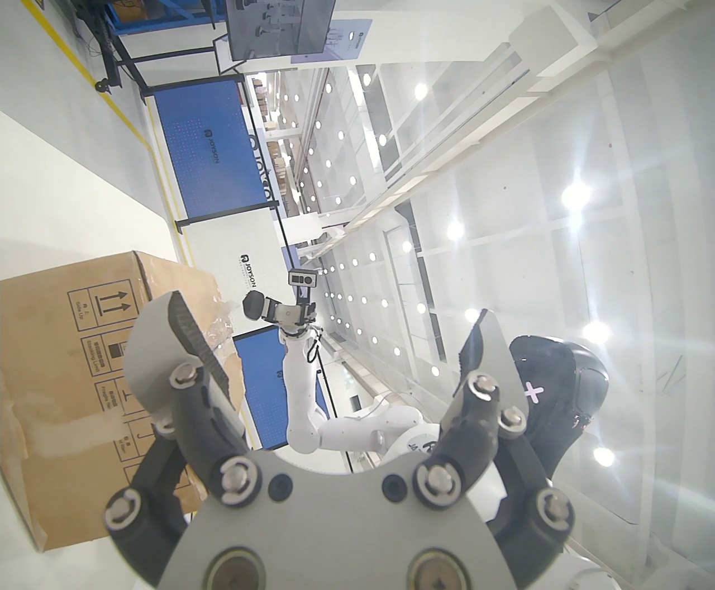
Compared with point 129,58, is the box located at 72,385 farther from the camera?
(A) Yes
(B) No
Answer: B
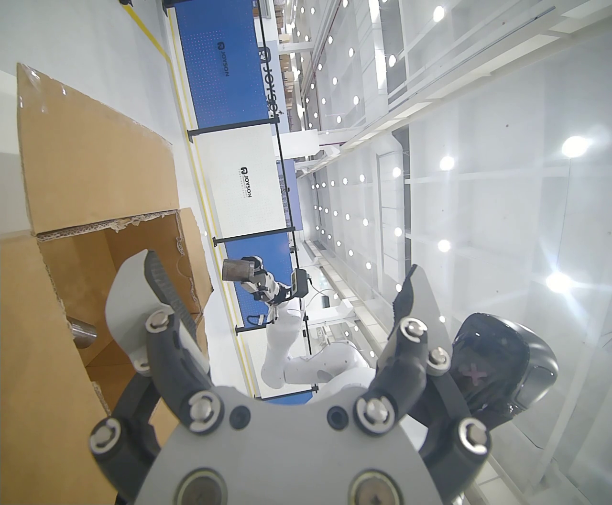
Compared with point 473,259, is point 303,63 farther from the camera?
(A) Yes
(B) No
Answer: A
